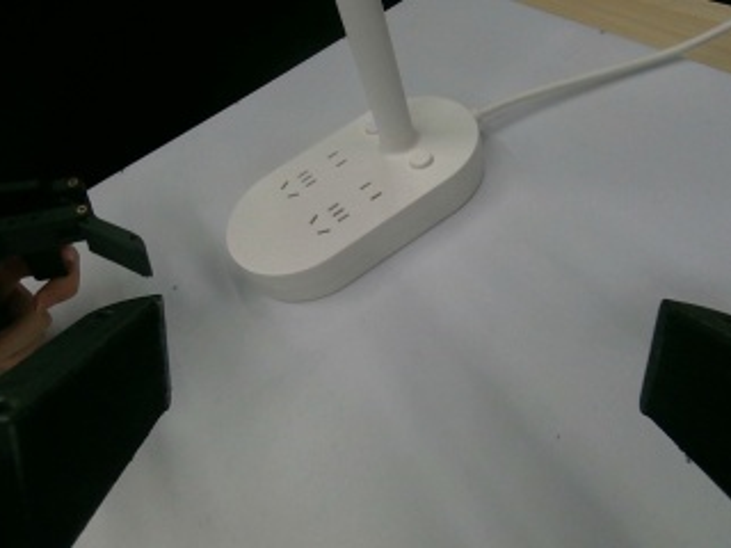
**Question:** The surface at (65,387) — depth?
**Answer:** The depth is 65 millimetres.

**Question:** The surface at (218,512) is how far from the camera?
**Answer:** 245 millimetres from the camera.

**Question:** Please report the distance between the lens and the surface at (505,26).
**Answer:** Approximately 429 millimetres.

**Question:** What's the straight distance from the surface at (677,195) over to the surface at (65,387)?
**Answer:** Roughly 307 millimetres.

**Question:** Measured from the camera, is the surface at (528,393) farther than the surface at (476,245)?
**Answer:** no

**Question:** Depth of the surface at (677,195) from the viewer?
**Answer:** Maybe 279 millimetres.

